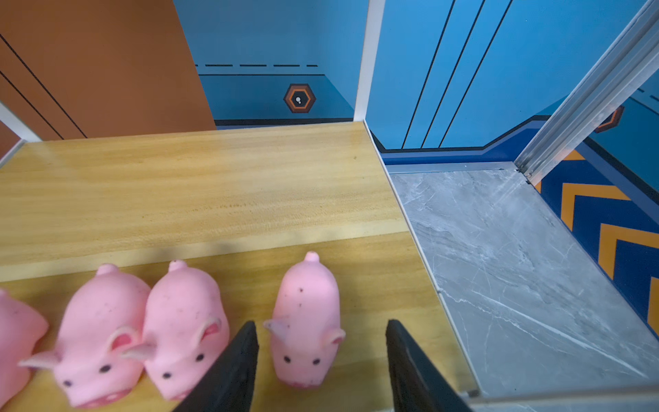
Input: Is the small pink pig at (303,325) left or right of the gripper, and by how much?
Output: 0.008 metres left.
